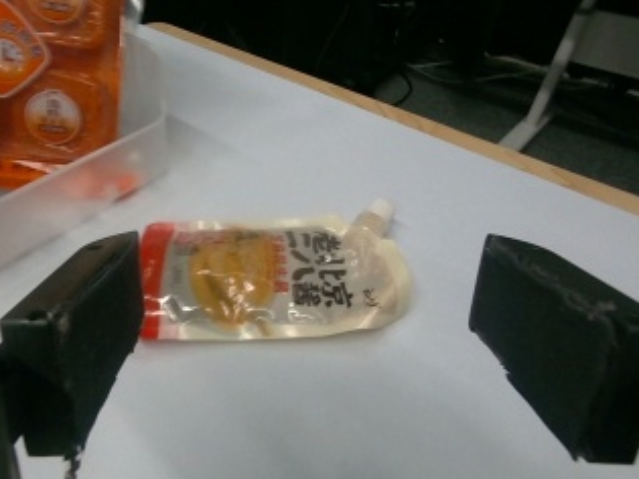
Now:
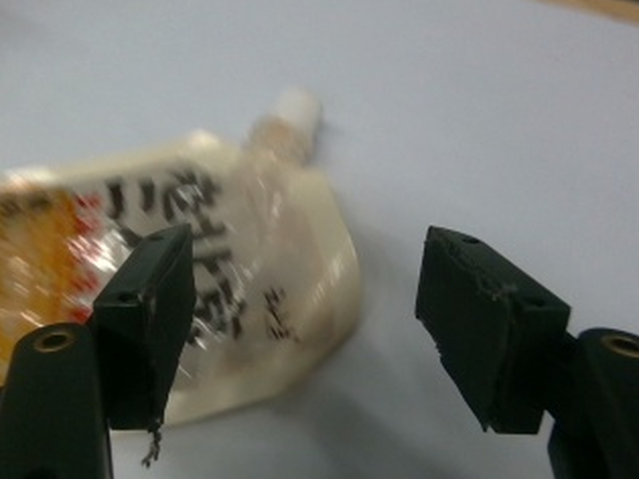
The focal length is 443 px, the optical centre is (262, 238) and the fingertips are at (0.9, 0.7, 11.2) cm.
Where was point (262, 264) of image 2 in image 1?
[362, 277]
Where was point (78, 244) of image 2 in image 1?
[276, 255]
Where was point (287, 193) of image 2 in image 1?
[375, 248]
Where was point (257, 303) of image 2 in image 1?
[359, 293]
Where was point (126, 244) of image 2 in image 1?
[299, 259]
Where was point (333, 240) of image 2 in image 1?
[398, 271]
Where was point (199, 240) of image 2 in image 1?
[330, 263]
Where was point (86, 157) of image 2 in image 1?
[266, 219]
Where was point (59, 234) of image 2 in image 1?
[266, 250]
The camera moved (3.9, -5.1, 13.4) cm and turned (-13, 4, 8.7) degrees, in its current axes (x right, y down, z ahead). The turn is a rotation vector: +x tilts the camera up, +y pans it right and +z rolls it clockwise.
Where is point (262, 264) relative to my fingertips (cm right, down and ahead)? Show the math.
In image 1: (362, 277)
Lens distortion: small
Corrected for the turn = (362, 277) rotated by (13, -4, -8.7) degrees = (328, 163)
Parallax in y = 163 - 264 = -101 px
Pixels from centre = 163 - 238 = -75 px
Depth = (focal length × move down - pixels from centre × move ahead) / parallax = (443 × (-5.1) - (-75) × 13.4) / (-101) = (-2259.3 - (-1005)) / (-101) = -1254.3 / (-101) = 12.4 cm
Right of the camera = (x - centre x) × depth / focal length = (262 - 262) × 12.4 / 443 = 0.0 cm
Down from the camera = (y - centre y) × depth / focal length = (264 - 238) × 12.4 / 443 = 0.7 cm
Offset = (right, down, depth) - fingertips = (0.0, 0.7, 12.4) - (0.9, 0.7, 11.2) = (-0.9, 0.0, 1.2) cm
Between the fingers? maybe
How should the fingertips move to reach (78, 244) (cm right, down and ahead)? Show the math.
In image 1: (276, 255)
Lens distortion: small
Corrected for the turn = (276, 255) rotated by (13, -4, -8.7) degrees = (240, 154)
Parallax in x = 240 - 78 = 162 px
Pixels from centre = 240 - 262 = -22 px
Depth = (focal length × move right - pixels from centre × move ahead) / parallax = (443 × 3.9 - (-22) × 13.4) / 162 = (1727.7 - (-294.8)) / 162 = 2022.5 / 162 = 12.5 cm
Right of the camera = (x - centre x) × depth / focal length = (78 - 262) × 12.5 / 443 = -5.2 cm
Down from the camera = (y - centre y) × depth / focal length = (244 - 238) × 12.5 / 443 = 0.2 cm
Offset = (right, down, depth) - fingertips = (-5.2, 0.2, 12.5) - (0.9, 0.7, 11.2) = (-6.1, -0.5, 1.3) cm
Between the fingers? no
